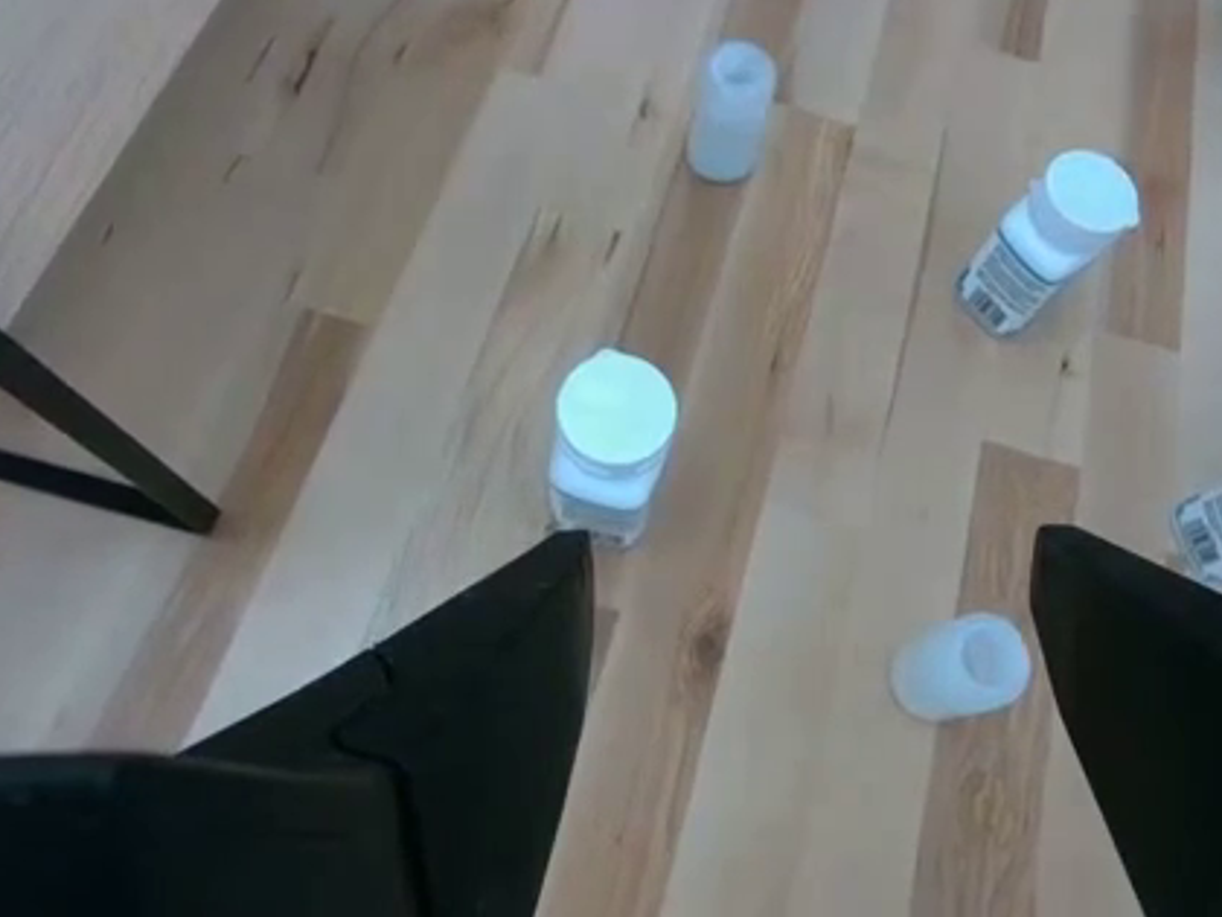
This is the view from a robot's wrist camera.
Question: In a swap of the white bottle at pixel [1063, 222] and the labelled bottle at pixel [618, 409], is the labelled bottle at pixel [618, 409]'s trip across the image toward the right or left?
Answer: Right.

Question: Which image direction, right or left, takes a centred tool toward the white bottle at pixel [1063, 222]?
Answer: Right.

